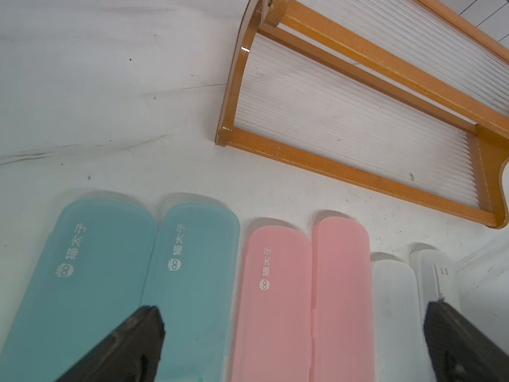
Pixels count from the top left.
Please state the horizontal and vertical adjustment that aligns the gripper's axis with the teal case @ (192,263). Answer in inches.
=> Left: 3.2 in; down: 4.2 in
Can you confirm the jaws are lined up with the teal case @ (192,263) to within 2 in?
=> No
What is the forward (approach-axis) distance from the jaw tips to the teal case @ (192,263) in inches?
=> 4.7 in
